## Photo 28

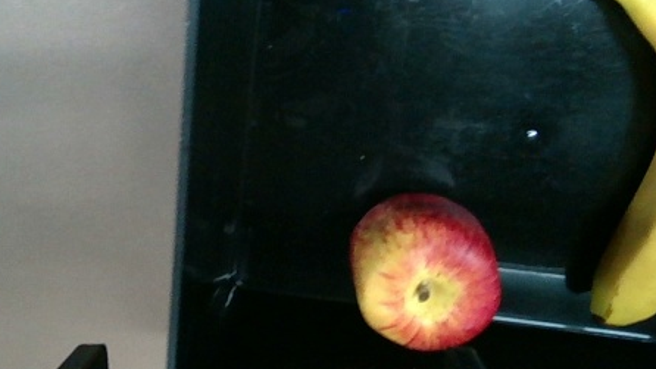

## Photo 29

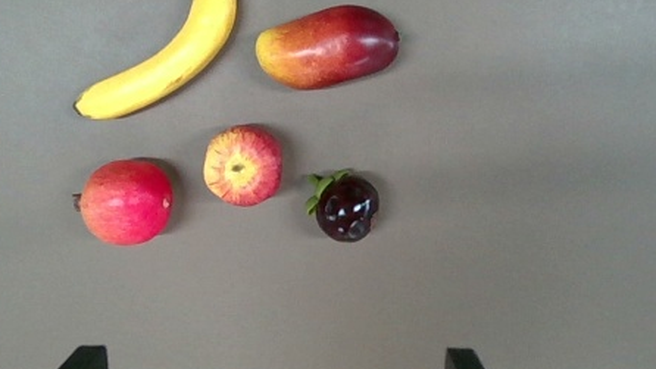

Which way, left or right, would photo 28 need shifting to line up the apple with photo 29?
Left.
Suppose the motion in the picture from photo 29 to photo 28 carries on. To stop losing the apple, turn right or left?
Right.
